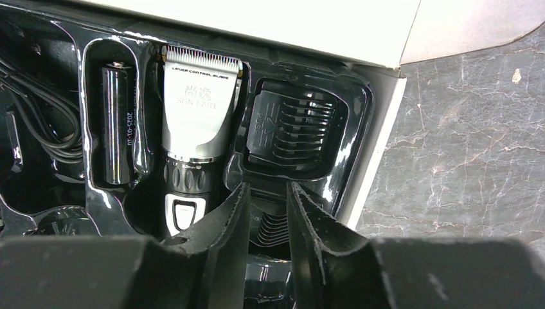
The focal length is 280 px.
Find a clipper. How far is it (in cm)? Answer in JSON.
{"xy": [203, 74], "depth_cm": 14.9}
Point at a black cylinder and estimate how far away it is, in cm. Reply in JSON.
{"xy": [118, 73], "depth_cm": 13.5}
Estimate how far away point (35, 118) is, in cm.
15.5
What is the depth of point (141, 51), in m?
0.130
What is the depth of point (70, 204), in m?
0.173
